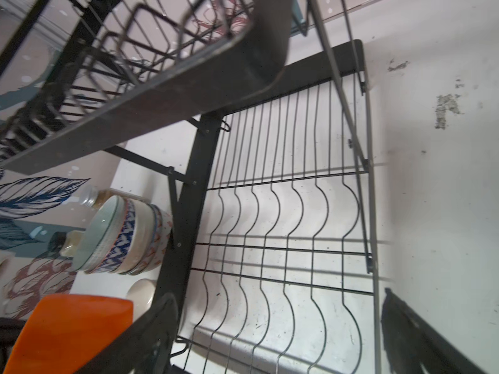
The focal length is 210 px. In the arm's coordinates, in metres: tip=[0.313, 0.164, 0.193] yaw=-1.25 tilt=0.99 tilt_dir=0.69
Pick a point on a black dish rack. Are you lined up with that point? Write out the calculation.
Black dish rack: pixel (213, 72)
Where the gripper would land, going straight down: (351, 293)
Gap right in the image ≈ 0.013 m, ignoring height (the point only appears left of the landing spot because of the viewpoint)
Gap up in the image ≈ 0.061 m
Image right, in the arm's axes = (cos(yaw), sin(yaw)) = (cos(-1.25), sin(-1.25)) = (0.315, -0.949)
Image up, in the arm's axes = (-sin(yaw), cos(yaw)) = (0.949, 0.315)
Move = gap right × image right + gap up × image up = 0.013 × (0.315, -0.949) + 0.061 × (0.949, 0.315) = (0.062, 0.007) m
Target = tip + move = (0.313, 0.164) + (0.062, 0.007) = (0.375, 0.171) m
Distance to move = √(0.062² + 0.007²) = 0.062 m
Lined up (within 0.02 m)? 0.062 ≥ 0.02, so no
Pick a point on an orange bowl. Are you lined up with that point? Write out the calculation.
Orange bowl: pixel (72, 326)
Where the gripper would land, going straight down: (351, 293)
Gap right in the image ≈ -0.231 m
Gap up in the image ≈ -0.025 m
Image right, in the arm's axes = (cos(yaw), sin(yaw)) = (cos(-1.25), sin(-1.25)) = (0.315, -0.949)
Image up, in the arm's axes = (-sin(yaw), cos(yaw)) = (0.949, 0.315)
Move = gap right × image right + gap up × image up = -0.231 × (0.315, -0.949) + (-0.025) × (0.949, 0.315) = (-0.096, 0.211) m
Target = tip + move = (0.313, 0.164) + (-0.096, 0.211) = (0.217, 0.375) m
Distance to move = √((-0.096)² + 0.211²) = 0.232 m
Lined up (within 0.02 m)? 0.232 ≥ 0.02, so no
